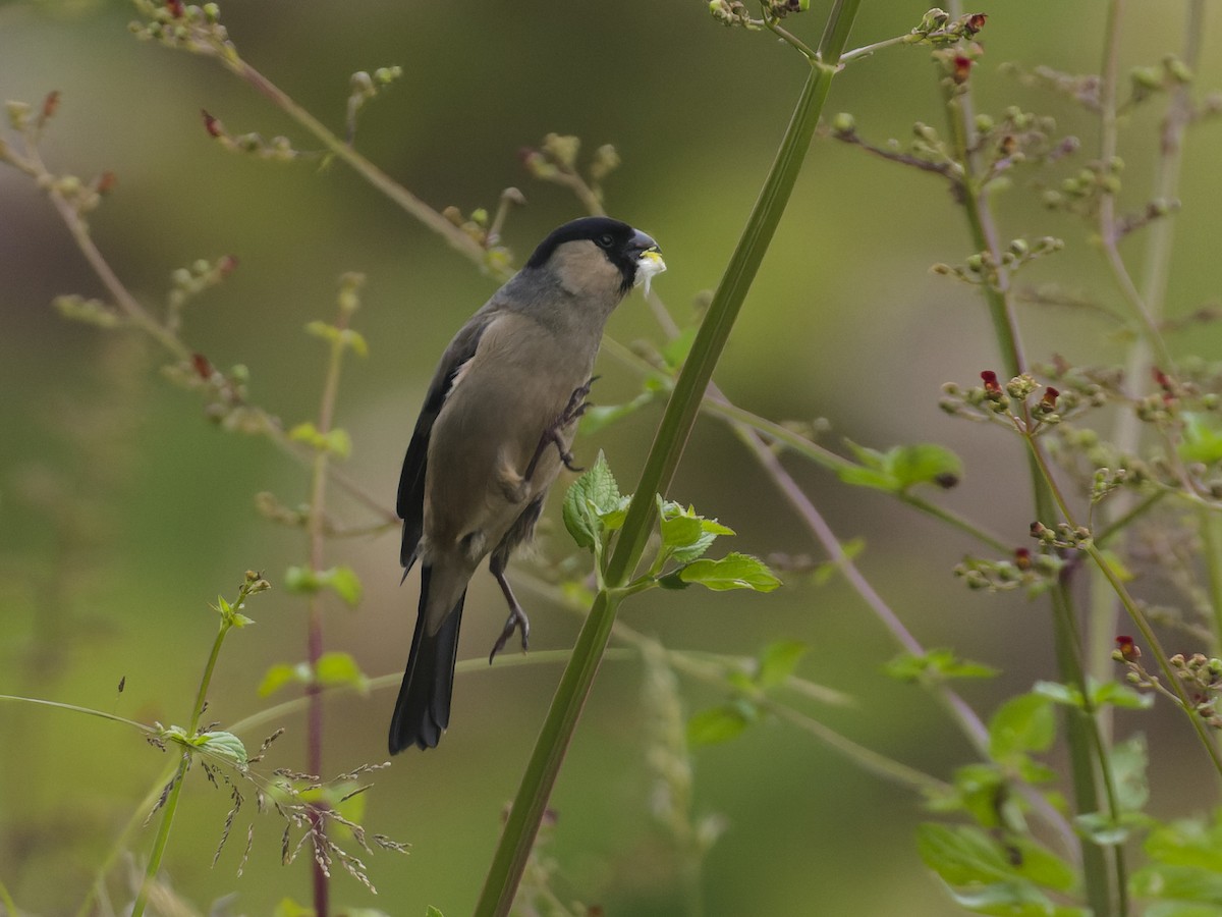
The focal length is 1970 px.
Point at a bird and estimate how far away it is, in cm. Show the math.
Location: (500, 440)
Edges: (390, 748), (588, 216)
Size in the image = sqrt((588 - 390)**2 + (748 - 216)**2) = 568 px
True size ~ 17.5 cm
Depth = focal length * true size / size in the image = 1970 * 17.5 / 568 = 60.7 cm
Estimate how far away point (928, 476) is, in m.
0.53
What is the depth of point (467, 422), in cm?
60.8
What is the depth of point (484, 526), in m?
0.60
